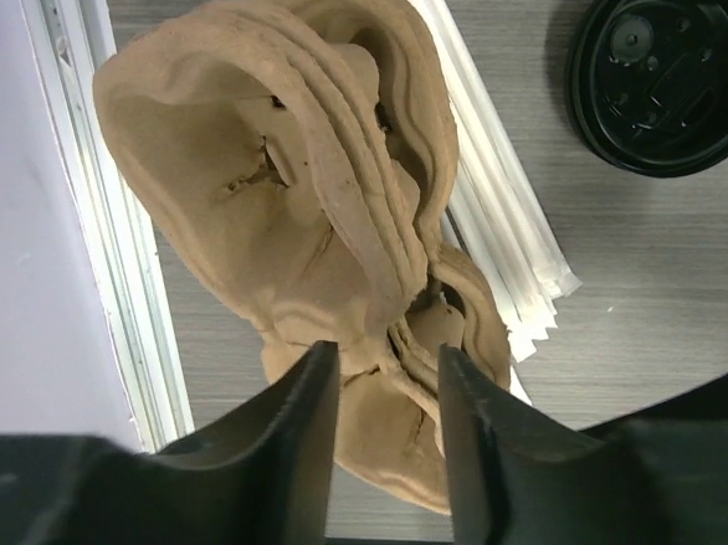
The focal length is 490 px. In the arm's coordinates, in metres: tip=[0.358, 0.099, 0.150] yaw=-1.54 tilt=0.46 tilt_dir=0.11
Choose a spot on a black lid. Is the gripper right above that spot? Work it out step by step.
Black lid: at (677, 72)
Going straight down, the gripper lands at: (399, 224)
Error right in the image ≈ 0.125 m
Error up in the image ≈ 0.079 m
Image right, in the arm's axes = (cos(yaw), sin(yaw)) = (cos(-1.54), sin(-1.54)) = (0.031, -1.000)
Image up, in the arm's axes = (-sin(yaw), cos(yaw)) = (1.000, 0.031)
Move = error right × image right + error up × image up = 0.125 × (0.031, -1.000) + 0.079 × (1.000, 0.031) = (0.083, -0.123) m
New position = tip + move = (0.358, 0.099) + (0.083, -0.123) = (0.441, -0.024) m
Length of the move = √(0.083² + (-0.123)²) = 0.148 m
Lined up (within 0.02 m)? 0.148 ≥ 0.02, so no
